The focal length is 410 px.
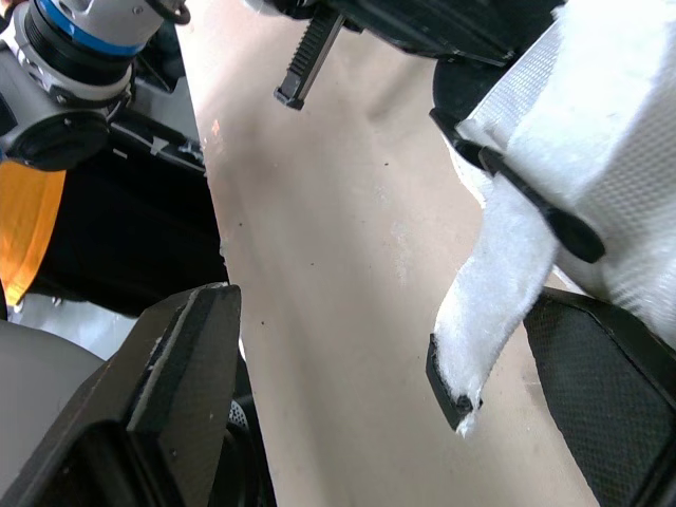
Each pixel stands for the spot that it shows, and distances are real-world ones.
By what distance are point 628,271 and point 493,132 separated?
0.141 feet

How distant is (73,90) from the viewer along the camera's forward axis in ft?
0.804

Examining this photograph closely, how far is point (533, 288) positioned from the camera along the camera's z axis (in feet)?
0.262

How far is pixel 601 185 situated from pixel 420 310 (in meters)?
0.107

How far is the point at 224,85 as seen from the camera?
0.326 meters

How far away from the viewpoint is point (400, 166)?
0.196 meters

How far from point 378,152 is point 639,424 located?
16.7 cm

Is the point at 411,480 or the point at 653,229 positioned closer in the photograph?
the point at 653,229

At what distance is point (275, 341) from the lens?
0.221 meters

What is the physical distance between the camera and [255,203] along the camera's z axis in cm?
26.0

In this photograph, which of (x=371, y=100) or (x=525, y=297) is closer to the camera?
(x=525, y=297)

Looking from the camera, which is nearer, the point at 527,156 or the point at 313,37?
the point at 527,156

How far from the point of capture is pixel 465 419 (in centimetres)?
8.9

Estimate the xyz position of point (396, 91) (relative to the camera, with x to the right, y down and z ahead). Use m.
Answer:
(0.029, -0.084, 0.208)

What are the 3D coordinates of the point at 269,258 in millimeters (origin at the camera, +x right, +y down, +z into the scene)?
(-40, 1, 239)

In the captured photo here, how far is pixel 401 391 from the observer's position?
0.558ft

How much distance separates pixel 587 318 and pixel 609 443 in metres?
0.020

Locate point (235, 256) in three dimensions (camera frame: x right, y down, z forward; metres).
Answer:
(-0.065, 0.000, 0.260)

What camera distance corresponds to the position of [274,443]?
20.4cm

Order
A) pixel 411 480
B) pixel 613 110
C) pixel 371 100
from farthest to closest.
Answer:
pixel 371 100 → pixel 411 480 → pixel 613 110

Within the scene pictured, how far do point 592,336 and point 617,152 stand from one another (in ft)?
0.105

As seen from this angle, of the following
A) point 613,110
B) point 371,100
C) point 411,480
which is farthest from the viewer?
point 371,100
